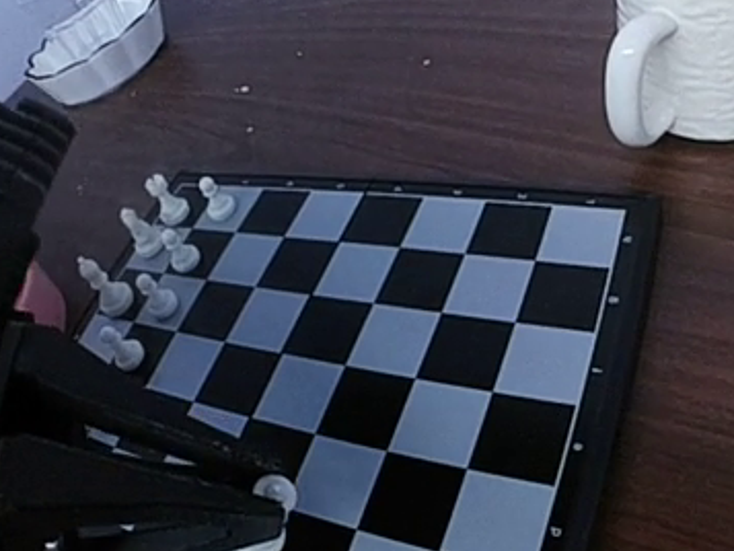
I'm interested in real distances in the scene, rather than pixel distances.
Compute the norm of the vector from point (295, 165) to point (50, 270).
roughly 18.1 centimetres
the depth at point (295, 165)?
roughly 41.0 centimetres
Tell me the distance from the viewpoint to point (558, 317).
roughly 26.2 centimetres
Point (683, 218) and point (142, 295): which one is nearer to the camera?
point (683, 218)
